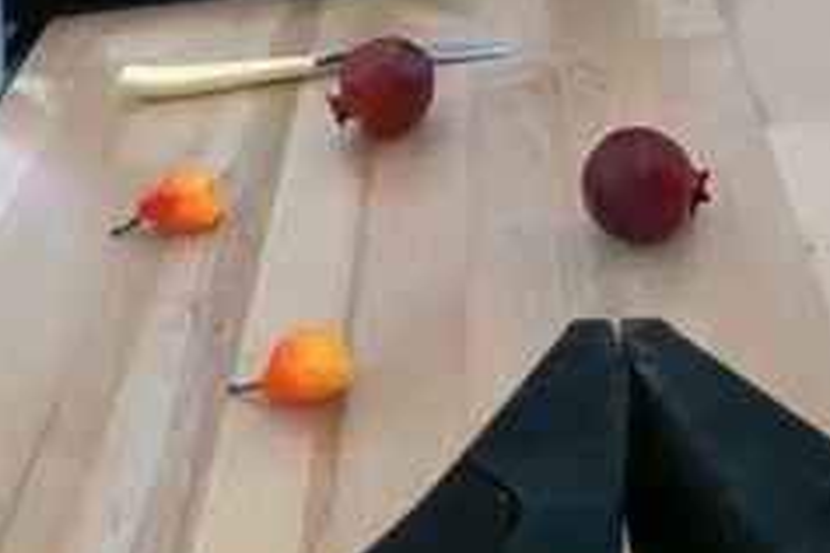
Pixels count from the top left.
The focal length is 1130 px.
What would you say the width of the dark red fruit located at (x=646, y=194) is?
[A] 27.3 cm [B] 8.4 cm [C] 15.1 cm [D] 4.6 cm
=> D
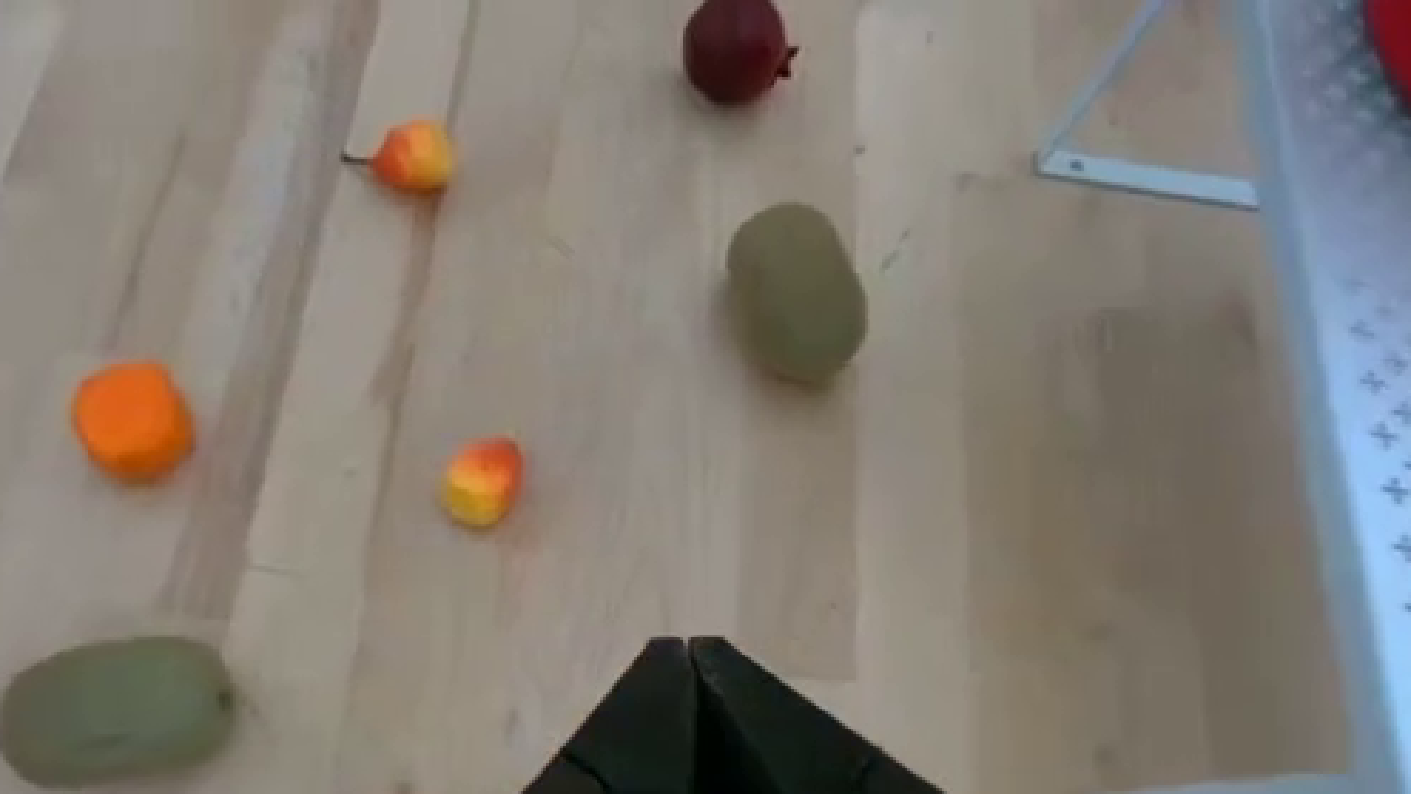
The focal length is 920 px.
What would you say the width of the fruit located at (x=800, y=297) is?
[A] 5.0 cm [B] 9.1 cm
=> A
